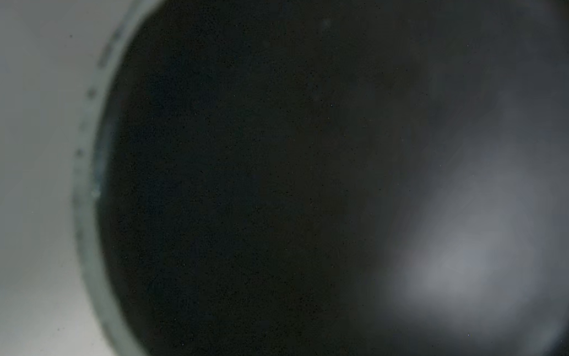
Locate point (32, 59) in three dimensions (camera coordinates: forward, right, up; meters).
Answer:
(0.157, -0.093, 0.043)

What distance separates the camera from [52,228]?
0.547 ft

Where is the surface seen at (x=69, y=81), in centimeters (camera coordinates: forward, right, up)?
(15.6, -7.9, 3.5)

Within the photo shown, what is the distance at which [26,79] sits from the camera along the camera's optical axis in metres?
0.16

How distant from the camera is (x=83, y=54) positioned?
153 millimetres

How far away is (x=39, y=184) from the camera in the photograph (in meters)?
0.17

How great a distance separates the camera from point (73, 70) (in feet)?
0.51

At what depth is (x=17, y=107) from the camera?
0.16m

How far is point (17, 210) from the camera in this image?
168 millimetres

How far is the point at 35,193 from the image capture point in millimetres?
165

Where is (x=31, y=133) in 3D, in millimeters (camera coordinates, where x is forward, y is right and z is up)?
(162, -95, 17)

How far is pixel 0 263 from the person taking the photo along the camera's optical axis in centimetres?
17.3
